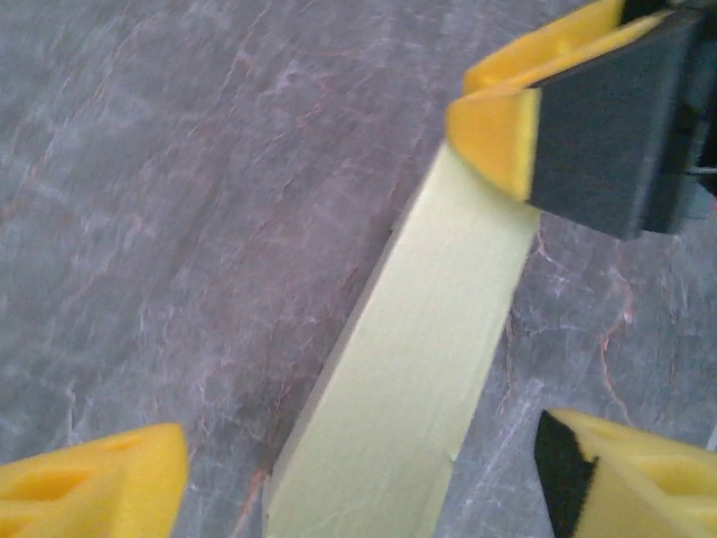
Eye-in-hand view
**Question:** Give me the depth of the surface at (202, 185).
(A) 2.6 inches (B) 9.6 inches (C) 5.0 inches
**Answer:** B

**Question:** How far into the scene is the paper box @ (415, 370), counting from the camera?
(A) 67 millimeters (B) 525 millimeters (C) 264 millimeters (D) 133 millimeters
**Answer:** D

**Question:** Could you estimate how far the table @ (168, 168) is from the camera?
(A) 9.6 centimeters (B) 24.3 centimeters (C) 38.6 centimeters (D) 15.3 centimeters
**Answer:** B

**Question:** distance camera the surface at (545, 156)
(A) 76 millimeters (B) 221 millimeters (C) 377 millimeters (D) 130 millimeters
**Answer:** D

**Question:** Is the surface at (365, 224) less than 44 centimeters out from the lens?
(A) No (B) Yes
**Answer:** B

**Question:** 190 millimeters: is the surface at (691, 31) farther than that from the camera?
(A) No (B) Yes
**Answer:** A

